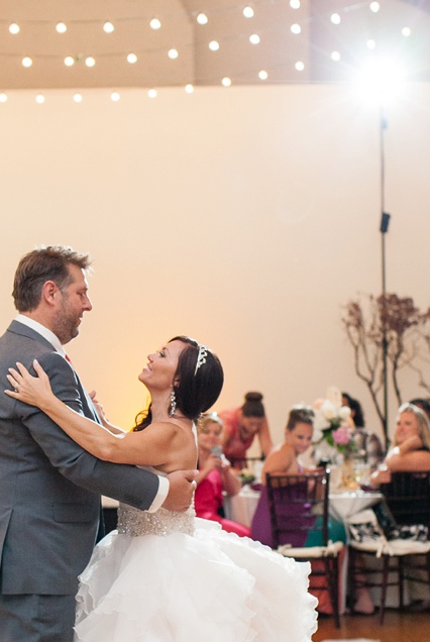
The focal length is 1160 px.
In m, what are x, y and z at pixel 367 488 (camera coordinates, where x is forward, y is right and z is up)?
(7.50, 0.99, -1.08)

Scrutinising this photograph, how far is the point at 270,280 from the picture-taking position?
409 inches

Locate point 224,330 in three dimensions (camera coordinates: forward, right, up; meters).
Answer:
(10.35, 0.09, -0.09)

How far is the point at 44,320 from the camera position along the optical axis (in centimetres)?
341

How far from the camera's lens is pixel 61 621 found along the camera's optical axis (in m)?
3.28

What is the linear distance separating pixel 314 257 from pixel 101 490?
24.0ft

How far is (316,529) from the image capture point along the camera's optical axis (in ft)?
22.4

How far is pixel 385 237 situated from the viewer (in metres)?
10.5

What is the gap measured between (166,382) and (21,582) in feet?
2.44

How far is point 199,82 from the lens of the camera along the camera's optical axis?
1157 cm

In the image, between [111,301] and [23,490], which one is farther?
[111,301]

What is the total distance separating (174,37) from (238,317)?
9.33ft

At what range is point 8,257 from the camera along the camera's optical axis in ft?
33.6

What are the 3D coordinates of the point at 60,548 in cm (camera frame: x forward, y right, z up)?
(330, -45, -66)

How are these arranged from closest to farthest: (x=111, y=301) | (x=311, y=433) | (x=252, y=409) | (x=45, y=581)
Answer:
(x=45, y=581)
(x=311, y=433)
(x=252, y=409)
(x=111, y=301)

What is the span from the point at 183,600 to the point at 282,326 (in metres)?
7.14

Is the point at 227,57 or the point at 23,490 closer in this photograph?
the point at 23,490

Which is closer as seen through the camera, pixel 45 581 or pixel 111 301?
pixel 45 581

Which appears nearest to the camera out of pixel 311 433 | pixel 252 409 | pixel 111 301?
pixel 311 433

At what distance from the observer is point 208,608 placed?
3.30m

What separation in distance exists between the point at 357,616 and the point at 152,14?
6385mm

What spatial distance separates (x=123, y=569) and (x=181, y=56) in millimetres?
8458

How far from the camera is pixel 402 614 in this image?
7165 millimetres
